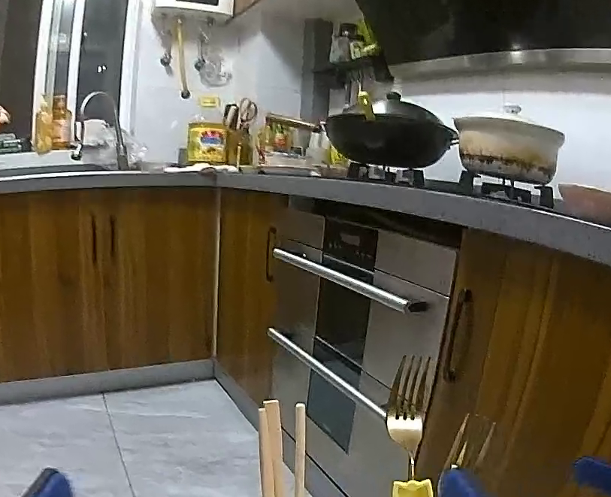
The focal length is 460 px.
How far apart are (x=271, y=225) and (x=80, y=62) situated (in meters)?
1.40

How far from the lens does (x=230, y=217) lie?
1538 millimetres

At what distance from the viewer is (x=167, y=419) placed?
4.609ft

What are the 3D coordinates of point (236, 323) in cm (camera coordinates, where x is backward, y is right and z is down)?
(-150.2, -22.8, 24.6)

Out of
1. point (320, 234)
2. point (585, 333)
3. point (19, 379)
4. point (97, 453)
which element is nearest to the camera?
point (585, 333)

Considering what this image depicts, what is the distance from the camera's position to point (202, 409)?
58.74 inches

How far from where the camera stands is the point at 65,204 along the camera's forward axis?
1.34 meters

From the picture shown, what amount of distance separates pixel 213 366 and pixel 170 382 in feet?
0.58

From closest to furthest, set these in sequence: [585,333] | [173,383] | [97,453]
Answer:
[585,333] → [97,453] → [173,383]

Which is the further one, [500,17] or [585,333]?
[500,17]

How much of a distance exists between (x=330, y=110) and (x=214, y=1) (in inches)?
28.43

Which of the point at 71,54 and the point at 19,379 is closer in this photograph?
the point at 19,379

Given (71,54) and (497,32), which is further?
(71,54)

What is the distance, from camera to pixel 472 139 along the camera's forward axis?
910 millimetres

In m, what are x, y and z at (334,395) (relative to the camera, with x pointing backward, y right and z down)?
(-1.001, 0.068, 0.327)

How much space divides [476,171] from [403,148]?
0.933ft

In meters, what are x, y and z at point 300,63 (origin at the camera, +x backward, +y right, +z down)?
(-2.015, -0.002, -0.856)

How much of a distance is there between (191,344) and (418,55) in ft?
4.28

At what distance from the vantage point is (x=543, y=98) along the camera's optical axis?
1.12 metres

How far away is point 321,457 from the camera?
1.04 m

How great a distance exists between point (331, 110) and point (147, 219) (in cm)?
96.0

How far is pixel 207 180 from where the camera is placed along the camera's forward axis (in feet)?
5.08

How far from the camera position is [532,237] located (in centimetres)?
55.6
